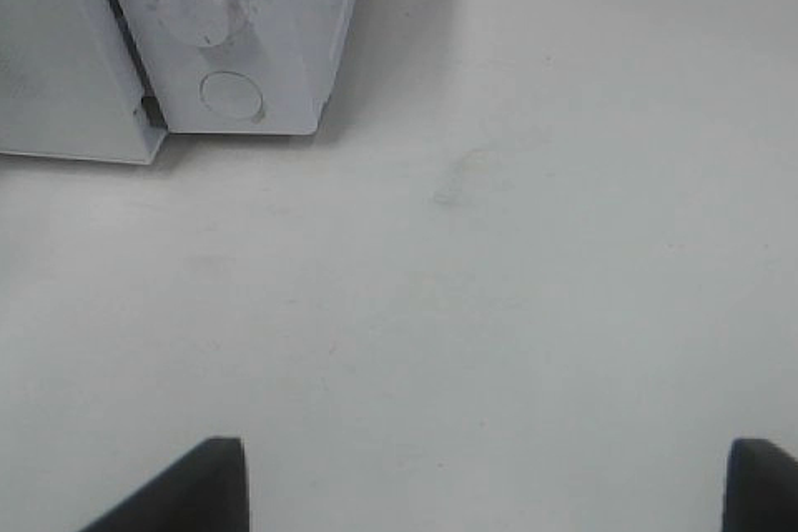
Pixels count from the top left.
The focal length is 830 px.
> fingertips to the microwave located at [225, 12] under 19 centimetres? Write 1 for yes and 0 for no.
0
